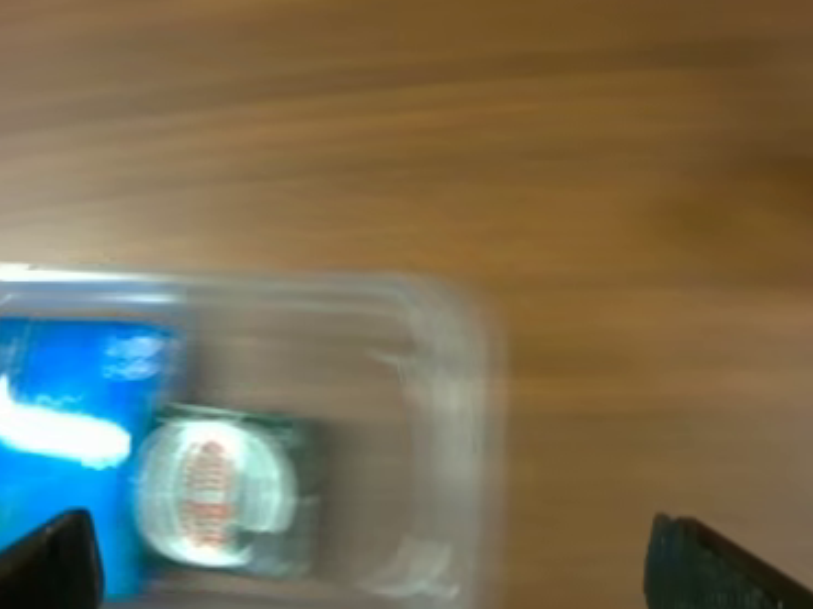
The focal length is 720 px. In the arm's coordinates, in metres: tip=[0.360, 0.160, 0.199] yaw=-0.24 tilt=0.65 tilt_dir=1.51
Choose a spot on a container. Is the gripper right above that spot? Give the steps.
Container: at (350, 352)
Where the gripper would land: (460, 470)
Error right in the image: about -0.048 m
Error up in the image: about 0.051 m
Image right, in the arm's axes = (cos(yaw), sin(yaw)) = (cos(-0.24), sin(-0.24)) = (0.971, -0.238)
Image up, in the arm's axes = (-sin(yaw), cos(yaw)) = (0.238, 0.971)
Move = error right * image right + error up * image up = -0.048 * (0.971, -0.238) + 0.051 * (0.238, 0.971) = (-0.034, 0.061) m
Target = tip + move = (0.360, 0.160) + (-0.034, 0.061) = (0.326, 0.221) m
Distance to move = sqrt((-0.034)^2 + 0.061^2) = 0.070 m
Lined up (within 0.02 m)? 0.070 >= 0.02, so no
